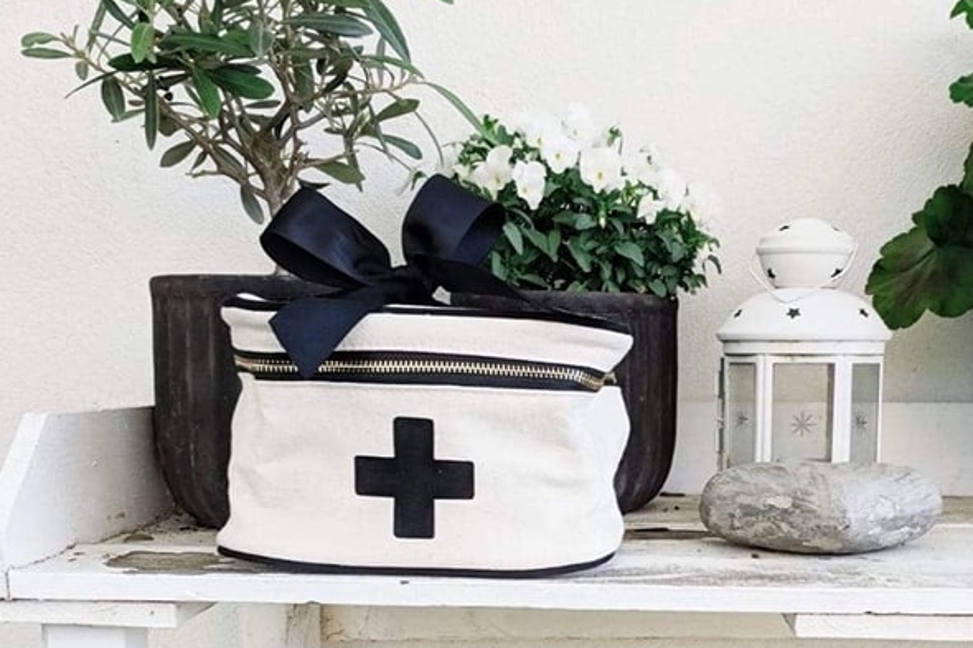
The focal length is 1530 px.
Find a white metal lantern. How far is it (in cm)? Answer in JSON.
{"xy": [803, 356], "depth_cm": 105.3}
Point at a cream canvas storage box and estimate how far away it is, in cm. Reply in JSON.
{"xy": [429, 442], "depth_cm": 88.3}
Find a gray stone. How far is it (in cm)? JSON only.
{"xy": [820, 505], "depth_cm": 94.8}
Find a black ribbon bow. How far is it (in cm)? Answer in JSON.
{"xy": [368, 264], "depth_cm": 93.5}
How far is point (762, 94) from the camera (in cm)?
124.5
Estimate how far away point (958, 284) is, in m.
1.134
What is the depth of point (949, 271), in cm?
113.7
